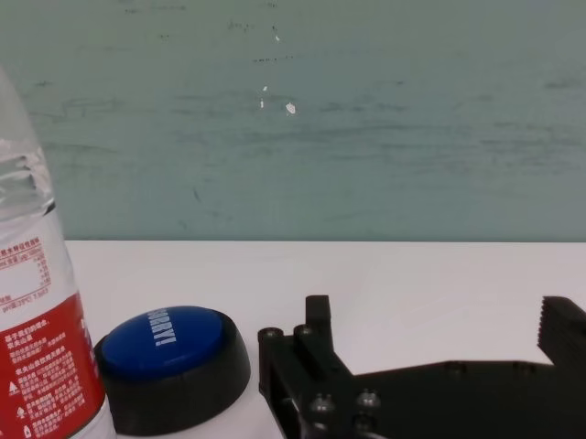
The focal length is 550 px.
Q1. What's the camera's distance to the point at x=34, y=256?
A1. 0.206 m

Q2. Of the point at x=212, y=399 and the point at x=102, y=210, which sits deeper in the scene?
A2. The point at x=102, y=210

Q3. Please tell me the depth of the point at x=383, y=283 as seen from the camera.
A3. 0.417 m

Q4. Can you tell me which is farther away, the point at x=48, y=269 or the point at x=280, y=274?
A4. The point at x=280, y=274

